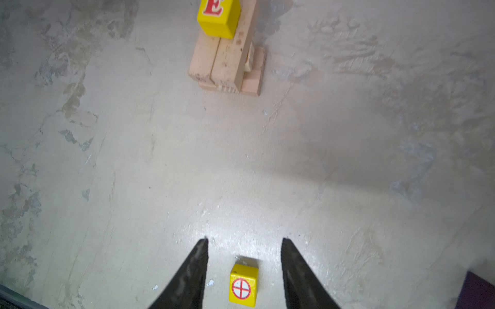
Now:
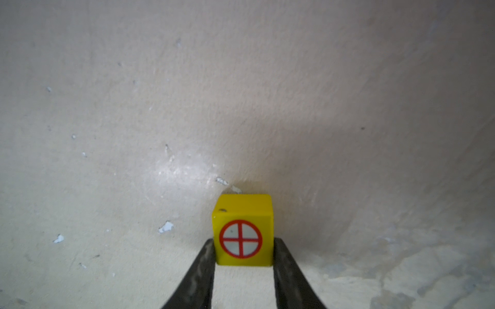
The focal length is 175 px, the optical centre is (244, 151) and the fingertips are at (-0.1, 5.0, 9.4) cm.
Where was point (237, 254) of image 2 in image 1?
[238, 296]
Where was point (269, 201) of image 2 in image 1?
[257, 270]
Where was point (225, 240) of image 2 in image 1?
[234, 287]
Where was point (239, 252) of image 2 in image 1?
[239, 295]
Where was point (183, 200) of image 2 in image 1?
[219, 268]
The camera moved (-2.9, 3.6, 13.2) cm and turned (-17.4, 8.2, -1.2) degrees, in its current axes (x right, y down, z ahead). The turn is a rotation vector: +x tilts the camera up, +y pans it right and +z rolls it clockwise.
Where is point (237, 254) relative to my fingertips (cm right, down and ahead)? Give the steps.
Match in image 1: (238, 296)
Lens distortion: small, but non-square pixels can throw off triangulation
Estimated depth ~ 8.7 cm
Right of the camera ~ -0.4 cm
Down from the camera ~ 4.8 cm
From the fingertips = (right, down, depth) - fingertips = (-0.4, 4.8, 8.7) - (-0.1, 5.0, 9.4) = (-0.3, -0.2, -0.7) cm
Between the fingers? yes
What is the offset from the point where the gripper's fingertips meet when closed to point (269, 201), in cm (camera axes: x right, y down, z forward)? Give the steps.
Match in image 1: (257, 270)
Lens distortion: small
With the camera's turn undone = (257, 270) rotated by (17.4, -8.2, 1.2) degrees = (230, 204)
Shift in x = 230 - 269 = -39 px
Pixels from centre = 230 - 244 = -14 px
Depth = (focal length * move right - pixels from centre * move ahead) / shift = (175 * (-2.9) - (-14) * 13.2) / (-39) = (-507.5 - (-184.8)) / (-39) = -322.7 / (-39) = 8.3 cm
Right of the camera ~ 1.2 cm
Down from the camera ~ 2.2 cm
From the fingertips = (right, down, depth) - fingertips = (1.2, 2.2, 8.3) - (-0.1, 5.0, 9.4) = (1.3, -2.8, -1.1) cm
Between the fingers? no
